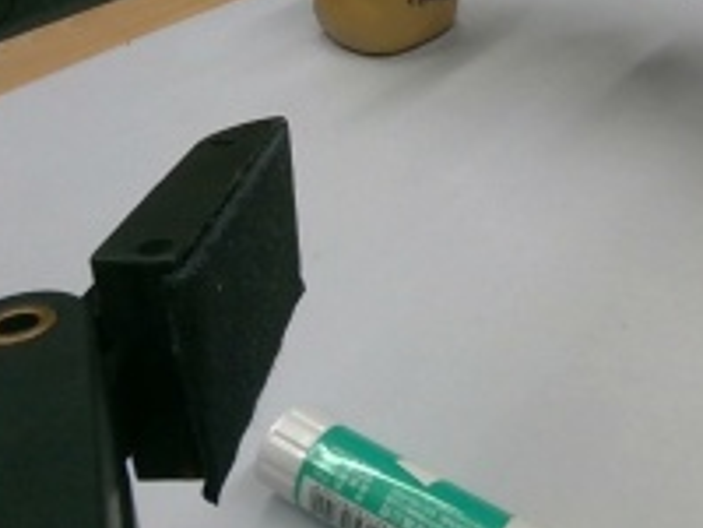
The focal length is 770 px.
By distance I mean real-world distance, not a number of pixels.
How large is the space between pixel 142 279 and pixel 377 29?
1.163 ft

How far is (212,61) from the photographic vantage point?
42.8 cm

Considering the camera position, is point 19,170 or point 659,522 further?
point 19,170

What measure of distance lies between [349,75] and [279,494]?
24.3 cm

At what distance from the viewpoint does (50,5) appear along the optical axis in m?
2.019

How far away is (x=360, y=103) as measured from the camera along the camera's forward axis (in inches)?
15.34

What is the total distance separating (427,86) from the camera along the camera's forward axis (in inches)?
15.62

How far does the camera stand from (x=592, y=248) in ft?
0.981

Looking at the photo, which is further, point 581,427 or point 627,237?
point 627,237

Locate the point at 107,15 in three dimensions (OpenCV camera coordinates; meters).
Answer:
(-0.157, -0.163, 0.516)

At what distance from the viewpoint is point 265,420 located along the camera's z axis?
10.06 inches

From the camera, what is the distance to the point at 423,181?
1.114ft

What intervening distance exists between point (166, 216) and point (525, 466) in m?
0.177

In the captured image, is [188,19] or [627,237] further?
[188,19]

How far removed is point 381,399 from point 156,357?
182mm

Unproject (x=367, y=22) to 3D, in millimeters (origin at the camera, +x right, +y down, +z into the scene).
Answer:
(9, -129, 406)

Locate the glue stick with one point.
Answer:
[427, 522]

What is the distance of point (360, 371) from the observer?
26.6 centimetres
